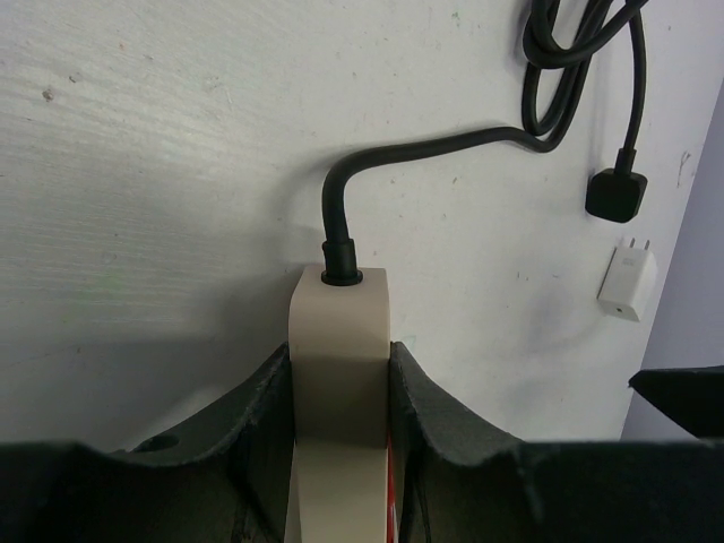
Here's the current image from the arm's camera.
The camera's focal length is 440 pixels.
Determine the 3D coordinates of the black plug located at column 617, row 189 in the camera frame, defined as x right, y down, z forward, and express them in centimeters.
(18.3, -6.3, 32.3)
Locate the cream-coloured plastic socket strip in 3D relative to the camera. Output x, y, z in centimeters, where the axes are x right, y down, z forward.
(-0.9, 1.3, 11.9)
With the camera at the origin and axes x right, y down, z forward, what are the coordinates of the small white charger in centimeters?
(23.5, 0.6, 39.5)
